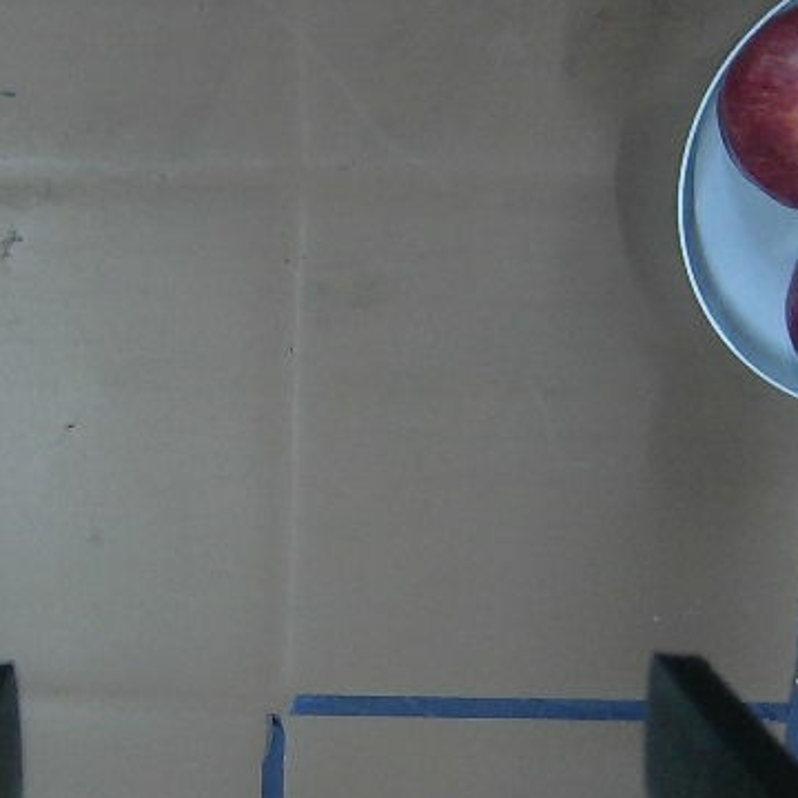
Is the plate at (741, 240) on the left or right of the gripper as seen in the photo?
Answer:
Right, judging by the image.
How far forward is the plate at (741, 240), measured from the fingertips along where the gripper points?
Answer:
Around 25.6 cm forward.
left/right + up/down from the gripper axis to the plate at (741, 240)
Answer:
Go 18.0 cm right and 6.2 cm up.
